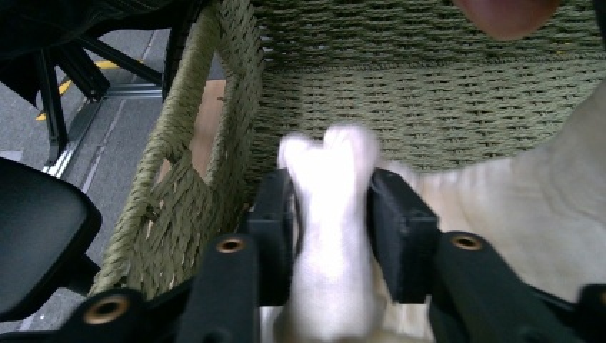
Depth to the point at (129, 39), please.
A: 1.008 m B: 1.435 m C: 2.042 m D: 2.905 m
B: 1.435 m
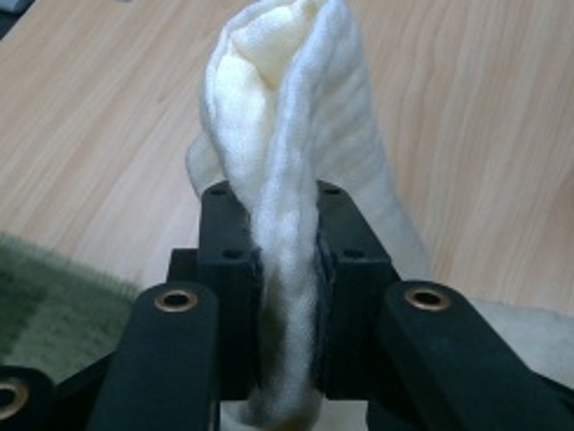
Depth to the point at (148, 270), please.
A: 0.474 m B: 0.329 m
B: 0.329 m
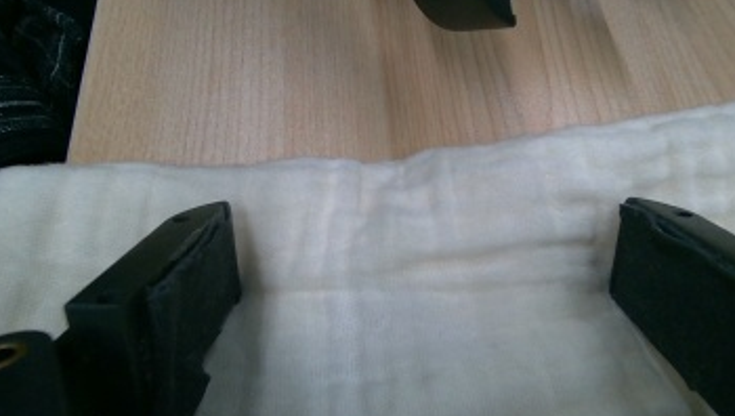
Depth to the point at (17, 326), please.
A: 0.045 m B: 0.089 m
B: 0.089 m
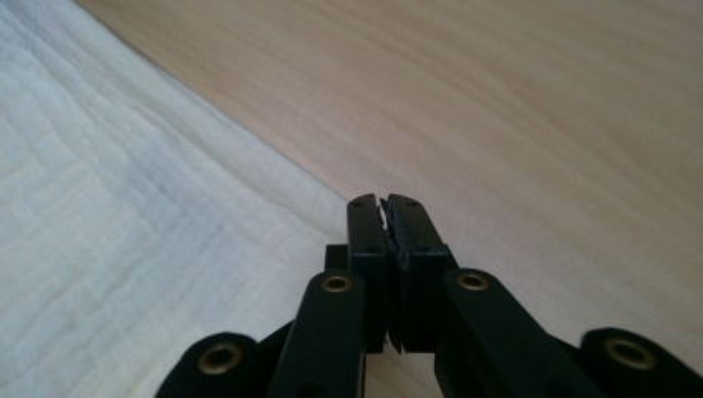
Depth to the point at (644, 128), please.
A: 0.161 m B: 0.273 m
A: 0.161 m
